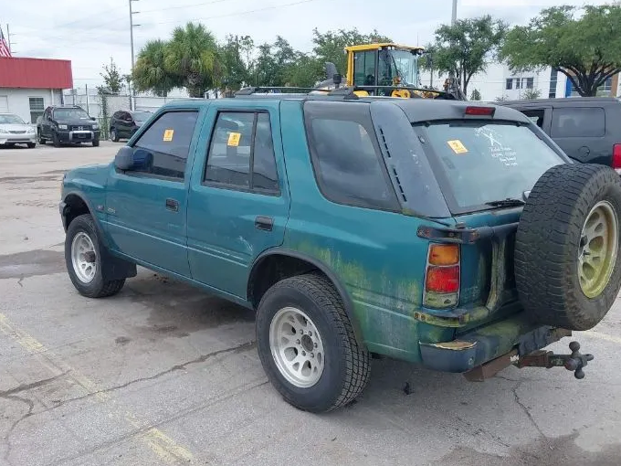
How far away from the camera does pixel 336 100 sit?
12.1 ft

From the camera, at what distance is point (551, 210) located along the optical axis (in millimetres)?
3049

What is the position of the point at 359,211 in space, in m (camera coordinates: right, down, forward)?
(0.26, -0.11, 3.32)

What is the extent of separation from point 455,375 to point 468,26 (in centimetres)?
2922

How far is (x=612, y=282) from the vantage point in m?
3.56

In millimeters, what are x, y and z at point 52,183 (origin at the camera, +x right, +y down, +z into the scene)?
(-6137, -1185, 14728)

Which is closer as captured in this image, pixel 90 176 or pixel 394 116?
pixel 394 116

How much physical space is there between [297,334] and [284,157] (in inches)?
42.3

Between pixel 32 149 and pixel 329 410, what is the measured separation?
25510mm

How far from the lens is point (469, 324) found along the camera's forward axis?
3170 millimetres

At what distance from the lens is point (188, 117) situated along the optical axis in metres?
4.63

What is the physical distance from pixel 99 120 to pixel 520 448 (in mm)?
36656

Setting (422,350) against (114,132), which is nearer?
(422,350)

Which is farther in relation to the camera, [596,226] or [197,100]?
[197,100]

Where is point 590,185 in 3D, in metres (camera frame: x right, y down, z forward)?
(1.37, -0.23, 3.12)

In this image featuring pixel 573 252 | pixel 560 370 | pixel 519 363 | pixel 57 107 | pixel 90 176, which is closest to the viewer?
pixel 573 252

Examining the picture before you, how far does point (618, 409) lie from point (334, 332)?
1.92m

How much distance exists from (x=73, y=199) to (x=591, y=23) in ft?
87.3

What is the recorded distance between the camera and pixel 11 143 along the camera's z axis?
26.1 metres

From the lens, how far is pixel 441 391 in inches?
162

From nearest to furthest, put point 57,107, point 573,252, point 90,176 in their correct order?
point 573,252 < point 90,176 < point 57,107

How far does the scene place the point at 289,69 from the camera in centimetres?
4590

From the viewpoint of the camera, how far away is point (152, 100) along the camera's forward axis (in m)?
37.4
